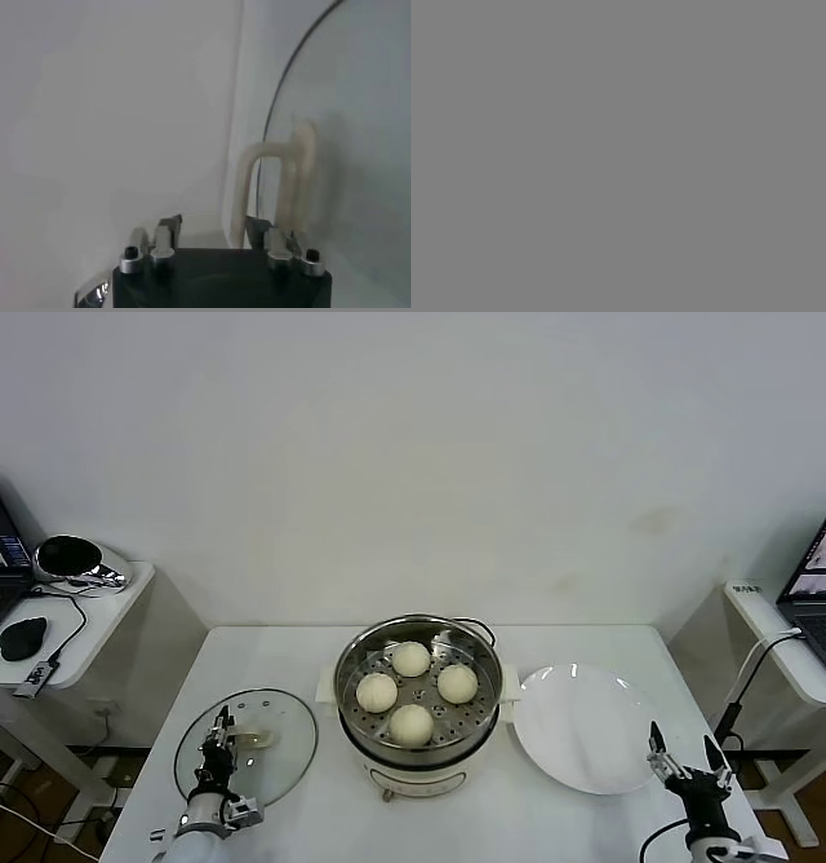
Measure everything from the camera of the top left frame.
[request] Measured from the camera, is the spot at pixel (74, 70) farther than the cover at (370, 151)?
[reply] yes
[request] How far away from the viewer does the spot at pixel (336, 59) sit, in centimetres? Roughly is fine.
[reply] around 19cm
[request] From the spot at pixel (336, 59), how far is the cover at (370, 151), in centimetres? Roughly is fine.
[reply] around 7cm
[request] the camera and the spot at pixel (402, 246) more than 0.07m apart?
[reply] yes
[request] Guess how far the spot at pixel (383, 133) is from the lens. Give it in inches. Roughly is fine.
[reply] around 6in
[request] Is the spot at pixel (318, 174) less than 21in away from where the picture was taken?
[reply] yes
